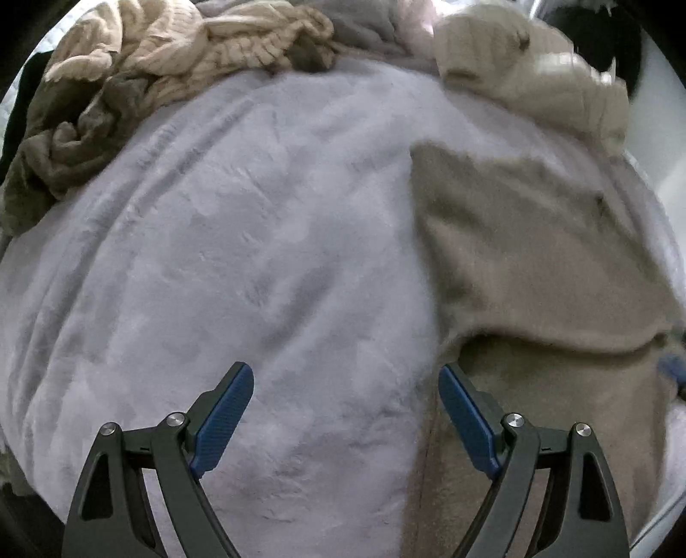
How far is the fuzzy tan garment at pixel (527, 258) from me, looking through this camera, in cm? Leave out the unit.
15.1
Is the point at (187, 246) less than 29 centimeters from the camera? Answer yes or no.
Yes
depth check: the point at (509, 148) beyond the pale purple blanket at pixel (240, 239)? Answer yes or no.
Yes
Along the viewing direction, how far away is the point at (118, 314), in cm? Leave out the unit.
13.8
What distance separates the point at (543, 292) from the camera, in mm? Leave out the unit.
140
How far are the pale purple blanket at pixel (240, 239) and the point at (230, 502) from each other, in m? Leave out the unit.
0.166
